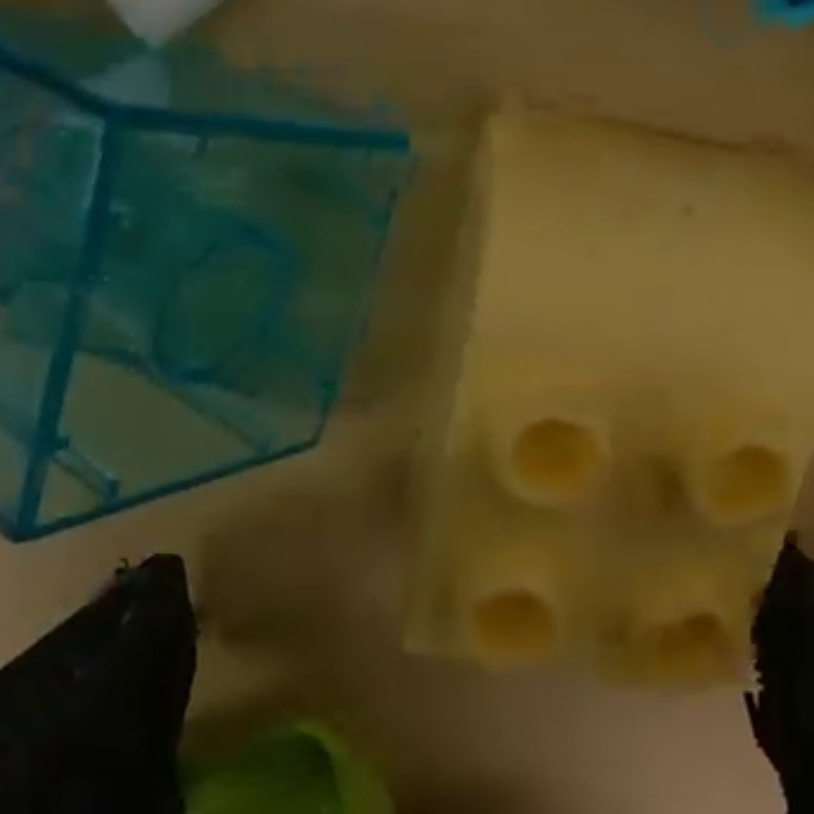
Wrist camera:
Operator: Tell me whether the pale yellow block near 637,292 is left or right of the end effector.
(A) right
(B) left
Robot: A
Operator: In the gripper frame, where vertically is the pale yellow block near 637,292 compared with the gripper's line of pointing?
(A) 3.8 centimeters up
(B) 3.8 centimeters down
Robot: A
